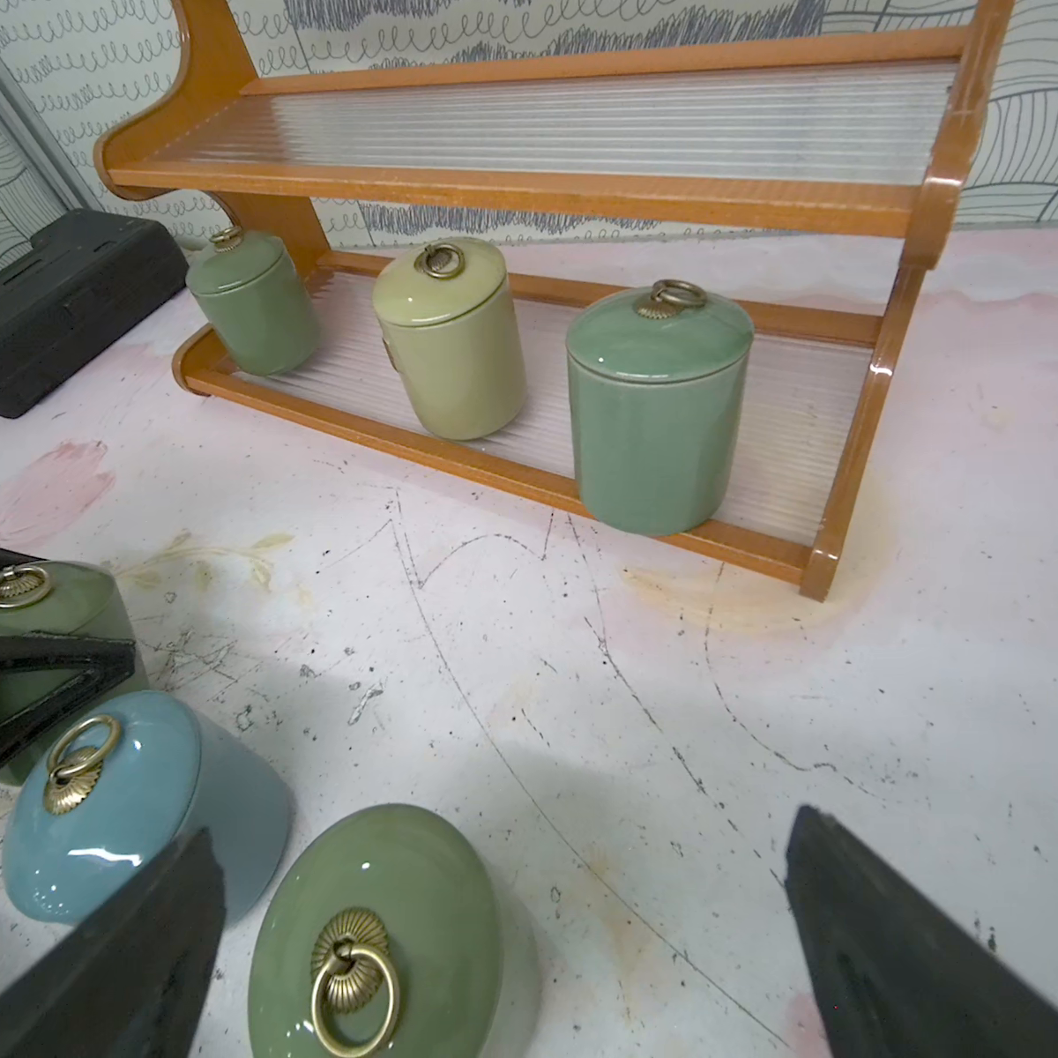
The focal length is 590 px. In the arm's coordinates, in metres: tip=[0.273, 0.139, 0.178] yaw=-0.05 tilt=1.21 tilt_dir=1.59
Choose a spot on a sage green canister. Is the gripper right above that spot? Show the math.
Sage green canister: at (394, 964)
Going straight down, the gripper lands at: (592, 993)
Gap right in the picture ≈ -0.045 m
Gap up in the picture ≈ -0.002 m
Picture right, in the arm's axes = (cos(yaw), sin(yaw)) = (cos(-0.05), sin(-0.05)) = (0.999, -0.050)
Picture up, in the arm's axes = (-sin(yaw), cos(yaw)) = (0.050, 0.999)
Move = gap right · picture right + gap up · picture up = -0.045 · (0.999, -0.050) + (-0.002) · (0.050, 0.999) = (-0.045, 0.000) m
Goal = tip + move = (0.273, 0.139) + (-0.045, 0.000) = (0.228, 0.139) m
Distance to move = √((-0.045)² + 0.000²) = 0.045 m
Lined up (within 0.02 m)? 0.045 ≥ 0.02, so no
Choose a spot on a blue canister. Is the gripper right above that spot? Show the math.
Blue canister: at (147, 773)
Going straight down, the gripper lands at: (592, 993)
Gap right in the picture ≈ -0.145 m
Gap up in the picture ≈ 0.052 m
Picture right, in the arm's axes = (cos(yaw), sin(yaw)) = (cos(-0.05), sin(-0.05)) = (0.999, -0.050)
Picture up, in the arm's axes = (-sin(yaw), cos(yaw)) = (0.050, 0.999)
Move = gap right · picture right + gap up · picture up = -0.145 · (0.999, -0.050) + 0.052 · (0.050, 0.999) = (-0.142, 0.059) m
Goal = tip + move = (0.273, 0.139) + (-0.142, 0.059) = (0.131, 0.198) m
Distance to move = √((-0.142)² + 0.059²) = 0.154 m
Lined up (within 0.02 m)? 0.154 ≥ 0.02, so no
